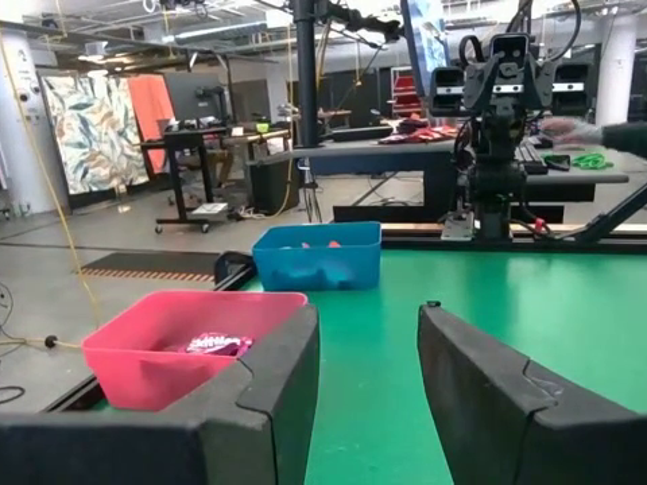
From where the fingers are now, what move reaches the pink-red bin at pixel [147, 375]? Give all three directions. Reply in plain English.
Move 0.166m left, 0.173m down and 0.212m forward.

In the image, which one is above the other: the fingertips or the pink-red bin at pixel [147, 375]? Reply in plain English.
In the image, the fingertips are above the pink-red bin at pixel [147, 375].

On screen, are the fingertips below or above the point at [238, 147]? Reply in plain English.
The fingertips appear below the point at [238, 147] in the picture.

